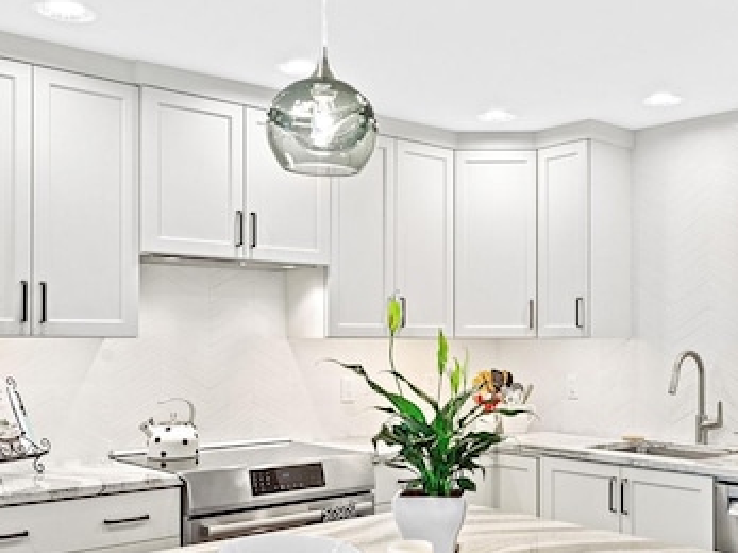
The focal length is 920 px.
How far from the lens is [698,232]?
4213mm

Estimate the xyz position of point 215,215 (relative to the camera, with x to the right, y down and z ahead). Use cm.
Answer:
(-60, -24, 384)

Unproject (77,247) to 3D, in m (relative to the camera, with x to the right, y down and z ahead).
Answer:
(-1.04, -0.10, 3.51)

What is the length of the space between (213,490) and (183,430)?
1.34ft

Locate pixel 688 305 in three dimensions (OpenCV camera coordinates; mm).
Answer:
(1513, 134, 4243)

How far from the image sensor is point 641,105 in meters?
4.02

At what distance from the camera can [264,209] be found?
13.1 ft

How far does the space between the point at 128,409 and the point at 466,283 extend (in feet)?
5.51

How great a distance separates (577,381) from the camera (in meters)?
4.78

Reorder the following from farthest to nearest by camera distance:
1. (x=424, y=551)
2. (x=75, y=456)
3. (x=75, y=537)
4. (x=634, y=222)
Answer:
(x=634, y=222) > (x=75, y=456) > (x=75, y=537) > (x=424, y=551)

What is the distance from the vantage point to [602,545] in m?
2.23

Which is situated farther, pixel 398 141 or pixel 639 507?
pixel 398 141

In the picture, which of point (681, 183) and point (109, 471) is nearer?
point (109, 471)

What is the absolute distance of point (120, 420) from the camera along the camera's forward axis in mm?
3930

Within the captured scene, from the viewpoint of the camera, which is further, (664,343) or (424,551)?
(664,343)

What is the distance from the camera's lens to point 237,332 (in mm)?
4291

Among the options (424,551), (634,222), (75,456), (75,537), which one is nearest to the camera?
(424,551)

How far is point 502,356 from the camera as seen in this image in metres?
5.21

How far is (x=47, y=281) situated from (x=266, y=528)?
1.20 m

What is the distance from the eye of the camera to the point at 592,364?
15.5 ft

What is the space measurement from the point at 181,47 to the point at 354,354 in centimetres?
181

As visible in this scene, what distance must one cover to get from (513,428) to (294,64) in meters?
2.34

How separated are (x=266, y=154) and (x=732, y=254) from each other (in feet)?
6.96
